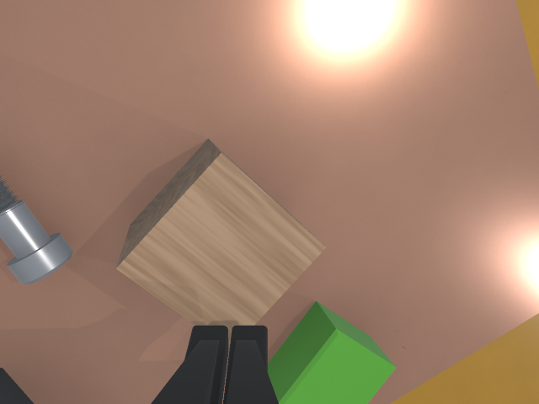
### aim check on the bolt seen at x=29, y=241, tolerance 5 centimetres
no

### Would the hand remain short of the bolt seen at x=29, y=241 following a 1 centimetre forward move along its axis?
yes

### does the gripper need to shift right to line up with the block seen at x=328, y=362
yes

